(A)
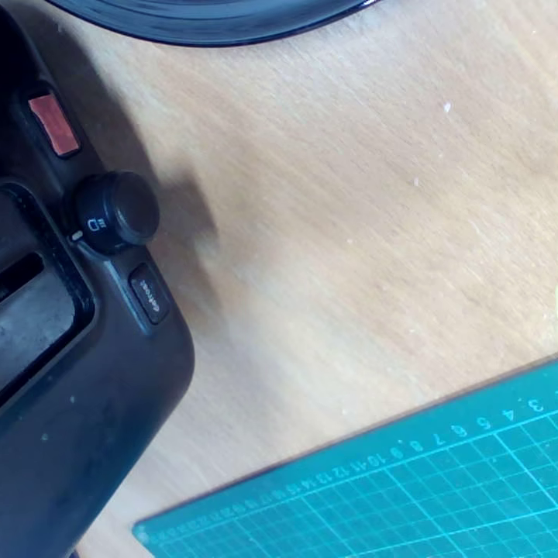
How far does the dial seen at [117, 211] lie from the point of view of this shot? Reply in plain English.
About 24.7 centimetres from the camera.

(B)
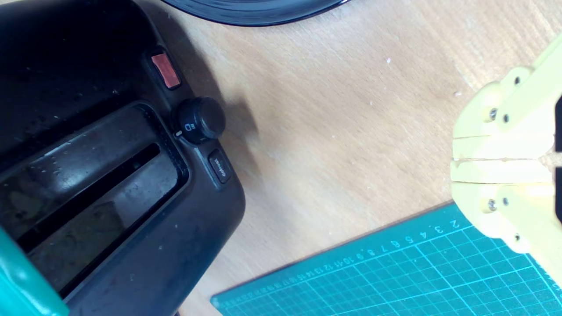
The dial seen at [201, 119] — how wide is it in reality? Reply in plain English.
Around 3.7 centimetres across.

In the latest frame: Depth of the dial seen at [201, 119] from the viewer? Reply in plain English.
Approximately 24.8 centimetres.

